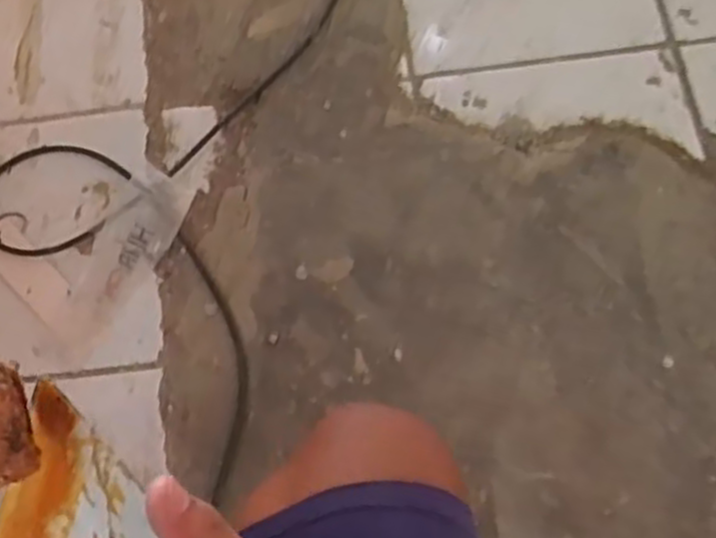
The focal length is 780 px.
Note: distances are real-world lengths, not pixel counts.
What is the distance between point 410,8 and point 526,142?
0.742ft

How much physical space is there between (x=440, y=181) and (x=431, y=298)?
0.135 meters

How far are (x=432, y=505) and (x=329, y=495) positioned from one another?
62mm

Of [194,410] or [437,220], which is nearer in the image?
[194,410]

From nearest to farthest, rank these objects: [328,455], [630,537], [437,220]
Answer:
[328,455] → [630,537] → [437,220]

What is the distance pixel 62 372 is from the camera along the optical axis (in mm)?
768

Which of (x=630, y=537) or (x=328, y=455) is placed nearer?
(x=328, y=455)

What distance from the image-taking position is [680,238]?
87.1 centimetres

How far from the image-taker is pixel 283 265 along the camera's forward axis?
0.823 m

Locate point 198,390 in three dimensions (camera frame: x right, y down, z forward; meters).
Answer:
(-0.161, 0.122, 0.774)

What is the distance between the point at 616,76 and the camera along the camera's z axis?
3.067ft

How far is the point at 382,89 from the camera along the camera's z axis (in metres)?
0.908

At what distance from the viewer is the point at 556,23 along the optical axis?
0.958m

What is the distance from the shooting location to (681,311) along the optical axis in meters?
0.840

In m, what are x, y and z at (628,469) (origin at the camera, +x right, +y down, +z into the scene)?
(0.254, 0.190, 0.778)

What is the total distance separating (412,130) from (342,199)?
0.390 ft

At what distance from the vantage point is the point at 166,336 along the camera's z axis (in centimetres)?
79.5

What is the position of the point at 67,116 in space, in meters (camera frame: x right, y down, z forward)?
(-0.336, -0.177, 0.866)

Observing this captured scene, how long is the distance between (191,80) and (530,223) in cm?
41.5

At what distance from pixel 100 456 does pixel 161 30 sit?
0.720 metres

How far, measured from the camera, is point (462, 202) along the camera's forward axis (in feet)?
2.813

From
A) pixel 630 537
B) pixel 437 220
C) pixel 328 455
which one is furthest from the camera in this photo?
pixel 437 220
